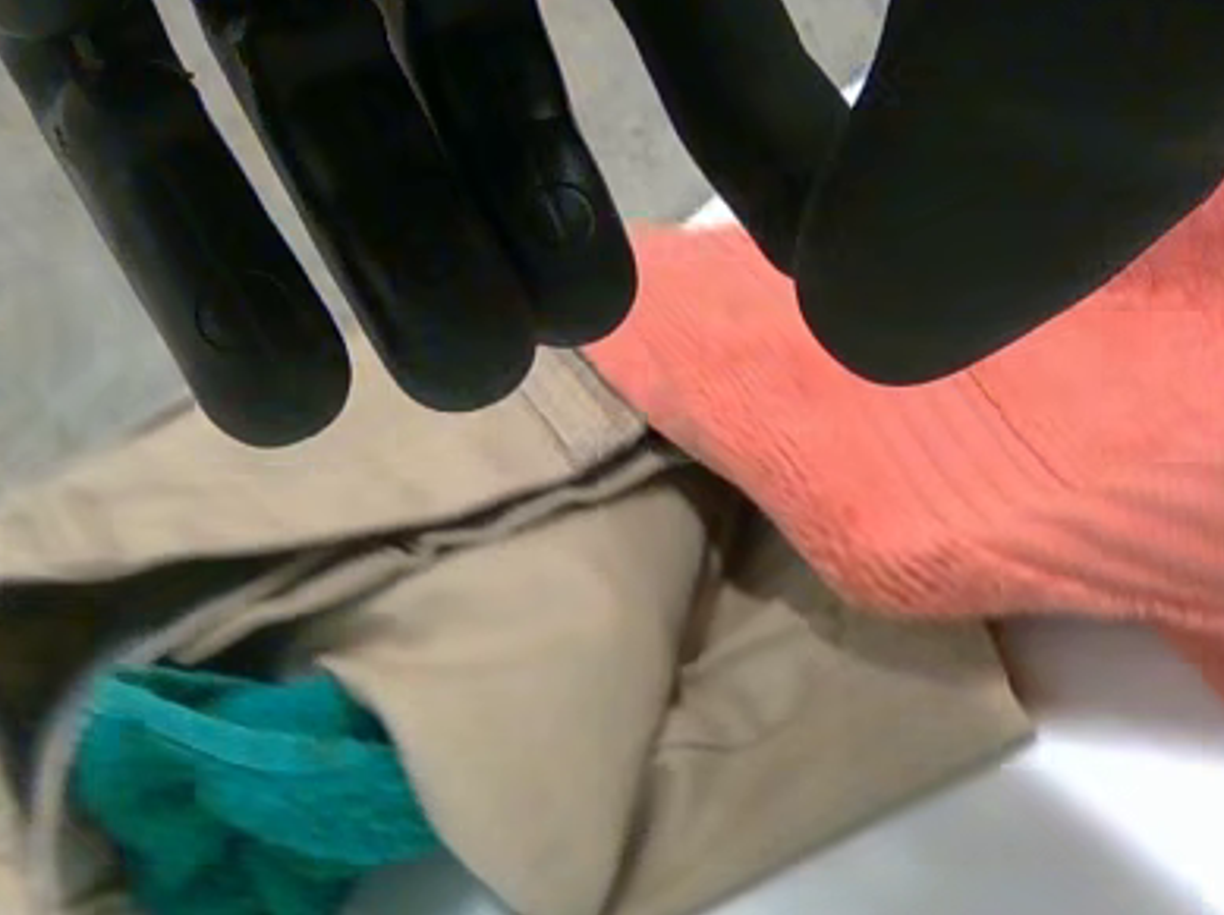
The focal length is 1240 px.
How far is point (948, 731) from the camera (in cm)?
22.3
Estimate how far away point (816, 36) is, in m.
0.664
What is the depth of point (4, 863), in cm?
24.4
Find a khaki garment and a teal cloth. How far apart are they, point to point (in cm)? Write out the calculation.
Khaki garment: at (630, 702), depth ~ 26.1 cm
Teal cloth: at (243, 797), depth ~ 23.2 cm
Offset in the image plane ~ 7.4 cm
Depth offset = 26.1 - 23.2 = 2.9 cm
Total distance = sqrt(offset in the image plane**2 + depth offset**2) = sqrt(7.4**2 + 2.9**2) = 7.9 cm
